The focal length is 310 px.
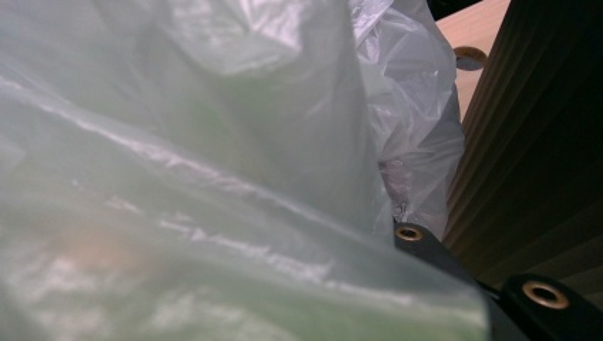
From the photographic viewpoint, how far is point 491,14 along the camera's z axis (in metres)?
0.45

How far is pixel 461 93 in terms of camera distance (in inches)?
14.67

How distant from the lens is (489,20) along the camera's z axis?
1.450 ft
